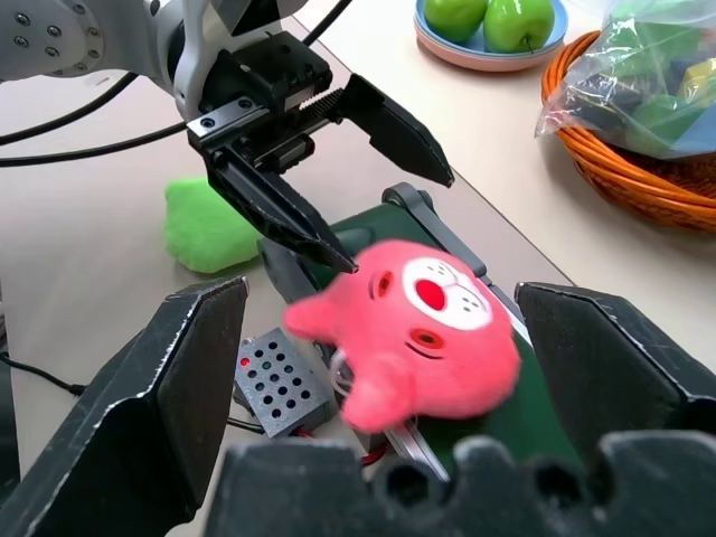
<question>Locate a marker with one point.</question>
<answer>Marker not visible.</answer>
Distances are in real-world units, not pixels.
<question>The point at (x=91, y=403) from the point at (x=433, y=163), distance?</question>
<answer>7.8in.</answer>
